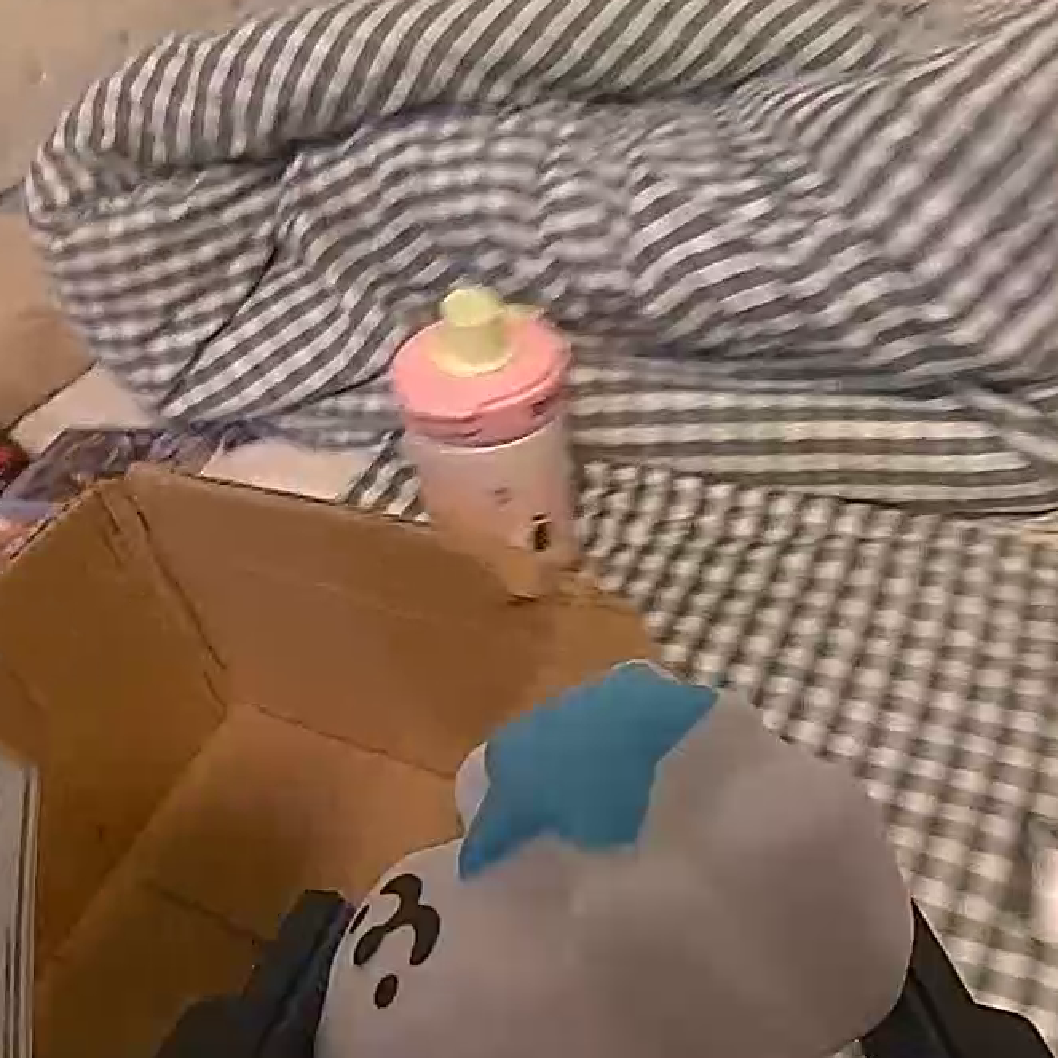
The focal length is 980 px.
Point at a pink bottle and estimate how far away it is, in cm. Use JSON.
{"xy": [481, 382], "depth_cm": 42.5}
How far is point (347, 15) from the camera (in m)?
0.46
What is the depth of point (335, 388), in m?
0.58
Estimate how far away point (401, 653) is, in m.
0.36
